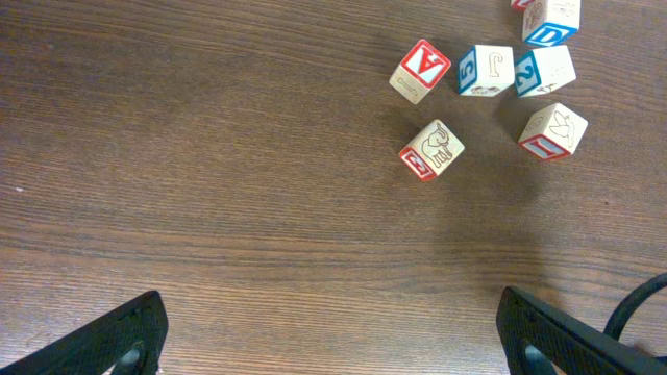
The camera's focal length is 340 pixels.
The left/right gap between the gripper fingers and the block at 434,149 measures 7.2 cm right.
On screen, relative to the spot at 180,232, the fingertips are lower.
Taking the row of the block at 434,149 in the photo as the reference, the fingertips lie below it.
